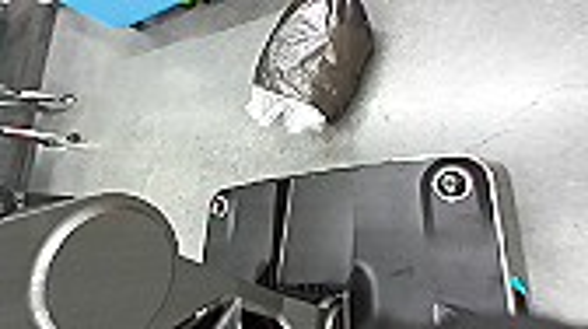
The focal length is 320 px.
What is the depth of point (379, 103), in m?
0.894
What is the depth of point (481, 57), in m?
0.773
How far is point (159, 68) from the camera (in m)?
1.620
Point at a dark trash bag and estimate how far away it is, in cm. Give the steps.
Position in the image: (320, 57)
Opposite edges: (268, 49), (358, 79)
Apparent size = √((358 − 268)² + (79 − 49)²) = 95 px
Actual size ≈ 26.1 cm
Distance = focal length × actual size ÷ apparent size = 320 × 26.1 ÷ 95 = 87.9 cm
